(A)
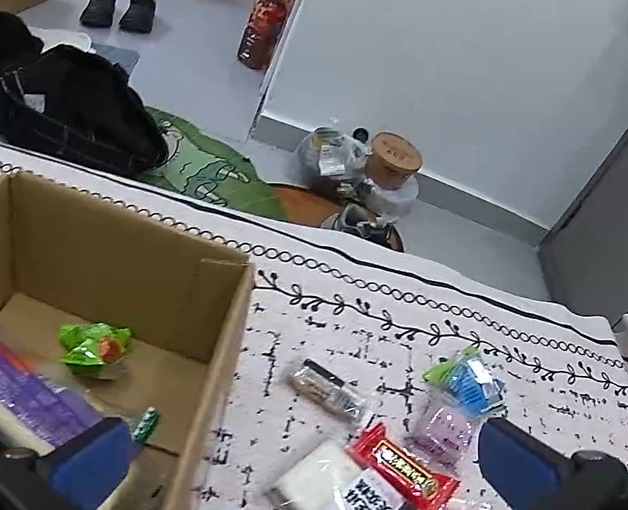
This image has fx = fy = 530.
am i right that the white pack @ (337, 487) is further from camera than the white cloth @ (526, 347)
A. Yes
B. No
B. No
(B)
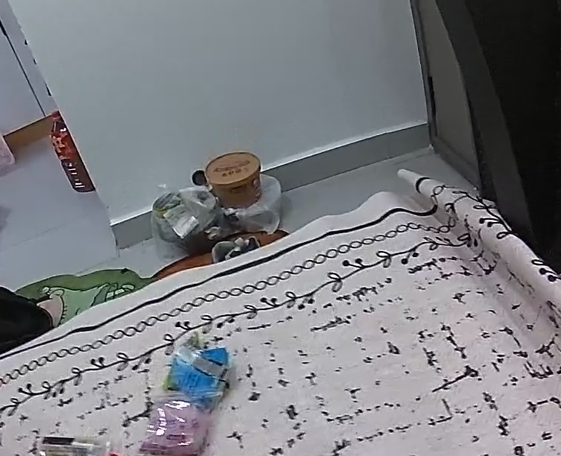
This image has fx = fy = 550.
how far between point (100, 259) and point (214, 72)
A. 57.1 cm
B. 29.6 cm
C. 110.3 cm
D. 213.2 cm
A. 57.1 cm
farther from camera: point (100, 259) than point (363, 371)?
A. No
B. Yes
B. Yes
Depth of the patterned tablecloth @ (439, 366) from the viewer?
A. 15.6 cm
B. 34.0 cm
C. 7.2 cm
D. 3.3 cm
B. 34.0 cm
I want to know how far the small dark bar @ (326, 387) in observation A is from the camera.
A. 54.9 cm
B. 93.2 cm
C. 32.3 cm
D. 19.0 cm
C. 32.3 cm
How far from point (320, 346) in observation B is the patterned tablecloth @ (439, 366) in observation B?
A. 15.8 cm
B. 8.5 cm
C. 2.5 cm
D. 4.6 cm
B. 8.5 cm
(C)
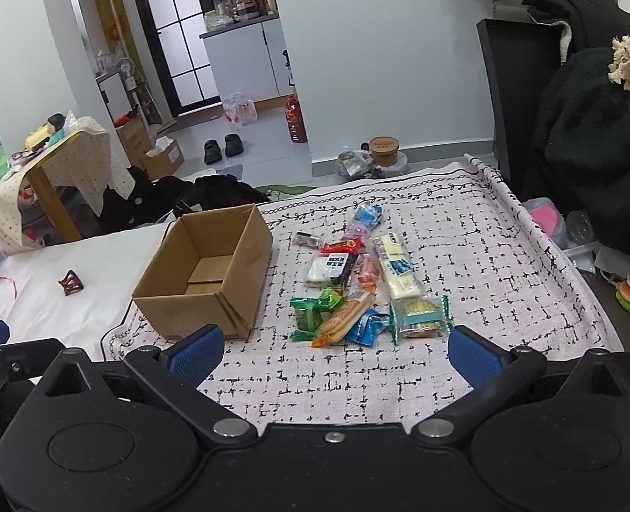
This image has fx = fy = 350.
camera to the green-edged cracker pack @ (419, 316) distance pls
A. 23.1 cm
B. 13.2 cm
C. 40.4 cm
C. 40.4 cm
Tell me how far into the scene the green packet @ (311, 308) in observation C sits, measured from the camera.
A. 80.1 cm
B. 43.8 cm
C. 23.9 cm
B. 43.8 cm
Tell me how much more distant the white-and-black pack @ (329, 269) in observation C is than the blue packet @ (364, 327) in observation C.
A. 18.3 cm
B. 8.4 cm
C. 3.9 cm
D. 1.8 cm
B. 8.4 cm
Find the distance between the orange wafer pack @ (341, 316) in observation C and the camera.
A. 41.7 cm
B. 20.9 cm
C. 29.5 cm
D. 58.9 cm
A. 41.7 cm
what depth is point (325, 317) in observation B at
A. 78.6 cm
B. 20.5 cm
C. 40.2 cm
C. 40.2 cm
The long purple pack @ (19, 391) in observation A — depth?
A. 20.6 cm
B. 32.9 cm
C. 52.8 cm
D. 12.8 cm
A. 20.6 cm
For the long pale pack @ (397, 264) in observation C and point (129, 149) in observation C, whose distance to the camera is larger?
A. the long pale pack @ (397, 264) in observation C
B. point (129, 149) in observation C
B. point (129, 149) in observation C
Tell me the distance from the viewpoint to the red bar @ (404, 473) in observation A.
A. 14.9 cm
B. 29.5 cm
B. 29.5 cm
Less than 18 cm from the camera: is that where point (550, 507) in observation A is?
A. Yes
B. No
A. Yes
